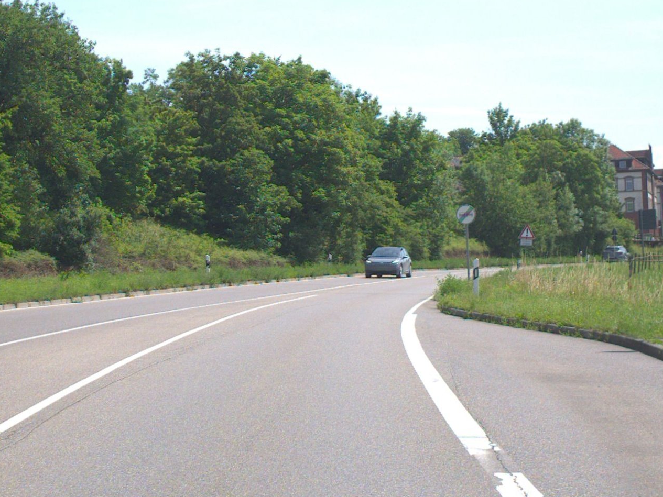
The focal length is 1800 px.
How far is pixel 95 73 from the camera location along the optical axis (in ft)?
227

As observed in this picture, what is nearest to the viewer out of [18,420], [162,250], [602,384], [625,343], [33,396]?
[18,420]

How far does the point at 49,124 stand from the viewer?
69.0 m

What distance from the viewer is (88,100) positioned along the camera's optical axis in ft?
231

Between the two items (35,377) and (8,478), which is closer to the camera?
(8,478)

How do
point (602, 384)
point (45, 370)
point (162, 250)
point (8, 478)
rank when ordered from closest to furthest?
point (8, 478) → point (602, 384) → point (45, 370) → point (162, 250)

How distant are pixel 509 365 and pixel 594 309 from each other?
34.2ft

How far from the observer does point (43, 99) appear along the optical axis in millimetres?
65460

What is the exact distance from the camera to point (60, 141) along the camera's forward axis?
69704 millimetres

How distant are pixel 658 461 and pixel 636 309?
18.1m

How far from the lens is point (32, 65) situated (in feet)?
217

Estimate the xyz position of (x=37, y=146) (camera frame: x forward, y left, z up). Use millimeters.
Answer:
(67919, 11167, 3843)

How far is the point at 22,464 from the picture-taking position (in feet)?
40.9

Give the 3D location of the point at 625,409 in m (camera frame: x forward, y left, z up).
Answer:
(17.05, -2.77, -1.51)

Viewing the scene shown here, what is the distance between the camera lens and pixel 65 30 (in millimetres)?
66626

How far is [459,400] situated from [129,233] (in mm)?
57252

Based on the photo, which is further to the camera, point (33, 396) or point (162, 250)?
point (162, 250)

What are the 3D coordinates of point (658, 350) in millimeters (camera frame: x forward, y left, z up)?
(25503, -4601, -1428)

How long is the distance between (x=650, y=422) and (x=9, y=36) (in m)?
59.0

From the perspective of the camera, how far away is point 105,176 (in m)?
72.7

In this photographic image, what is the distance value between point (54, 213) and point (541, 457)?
58.4 metres

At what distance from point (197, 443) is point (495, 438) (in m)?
2.42

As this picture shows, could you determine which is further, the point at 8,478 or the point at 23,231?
the point at 23,231
